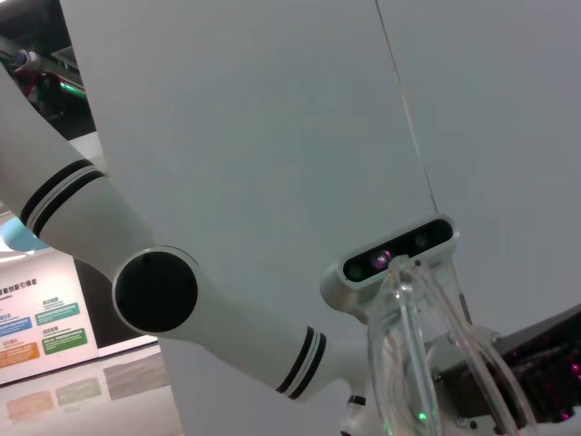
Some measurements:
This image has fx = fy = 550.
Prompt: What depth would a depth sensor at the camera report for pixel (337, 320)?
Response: 26.7 in

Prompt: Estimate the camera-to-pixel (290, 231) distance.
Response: 26.8 in

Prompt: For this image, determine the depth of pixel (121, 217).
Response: 16.2 in

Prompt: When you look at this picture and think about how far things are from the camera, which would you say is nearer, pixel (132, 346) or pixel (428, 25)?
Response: pixel (428, 25)

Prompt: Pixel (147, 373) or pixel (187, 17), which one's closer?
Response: pixel (187, 17)

